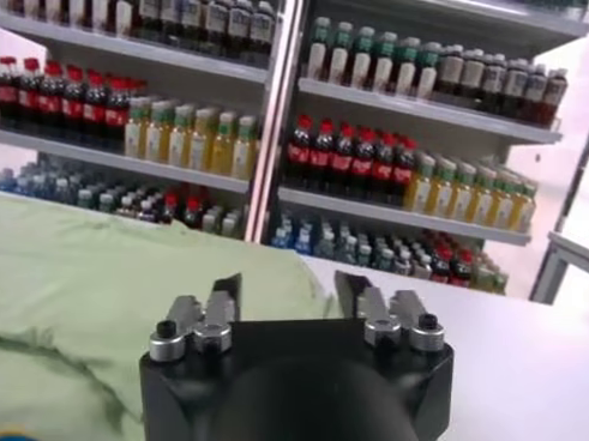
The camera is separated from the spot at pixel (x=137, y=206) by 139cm.
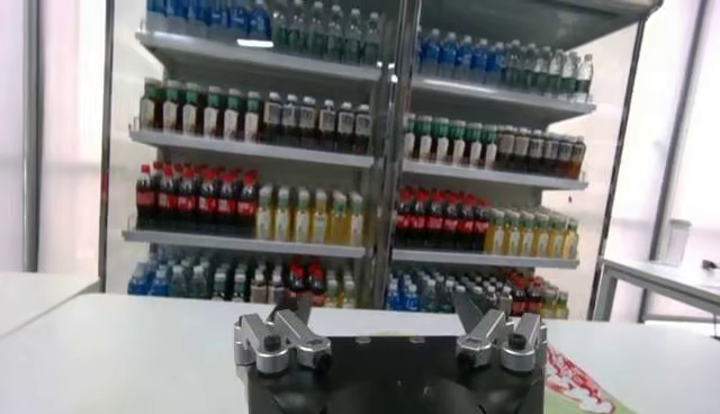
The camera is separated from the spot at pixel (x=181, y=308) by 58cm.
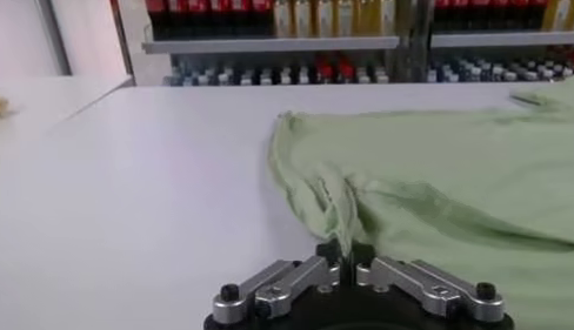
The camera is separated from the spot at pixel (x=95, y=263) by 28cm.
